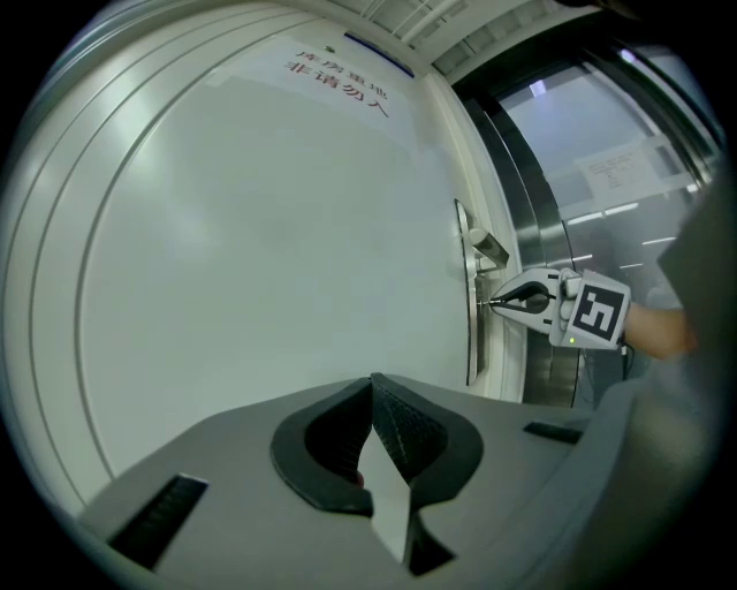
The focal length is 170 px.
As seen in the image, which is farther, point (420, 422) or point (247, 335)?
point (247, 335)

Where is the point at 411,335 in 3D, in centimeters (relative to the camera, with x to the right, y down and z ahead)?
(4.3, 4.7, 18.1)

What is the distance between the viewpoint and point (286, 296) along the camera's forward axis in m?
0.115

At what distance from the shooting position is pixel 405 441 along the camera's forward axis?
73 mm

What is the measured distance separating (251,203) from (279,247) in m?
0.041

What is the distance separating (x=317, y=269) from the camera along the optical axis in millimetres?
131

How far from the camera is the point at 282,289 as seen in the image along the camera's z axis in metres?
0.114

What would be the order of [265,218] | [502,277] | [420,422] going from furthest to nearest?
[502,277], [265,218], [420,422]

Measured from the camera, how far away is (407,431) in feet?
0.235

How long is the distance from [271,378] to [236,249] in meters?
0.091

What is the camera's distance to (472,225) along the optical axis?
30.5 cm

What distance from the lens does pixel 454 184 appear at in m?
0.301

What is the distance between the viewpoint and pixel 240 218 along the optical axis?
0.329 feet

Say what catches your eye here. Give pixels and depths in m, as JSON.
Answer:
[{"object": "plate", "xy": [471, 289], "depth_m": 0.265}, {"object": "key", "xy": [492, 303], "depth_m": 0.252}]

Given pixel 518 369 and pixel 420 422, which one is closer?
pixel 420 422

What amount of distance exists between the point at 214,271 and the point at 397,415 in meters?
0.139

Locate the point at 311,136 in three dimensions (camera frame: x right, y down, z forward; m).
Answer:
(-0.061, -0.159, 0.136)

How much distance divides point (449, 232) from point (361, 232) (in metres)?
0.171
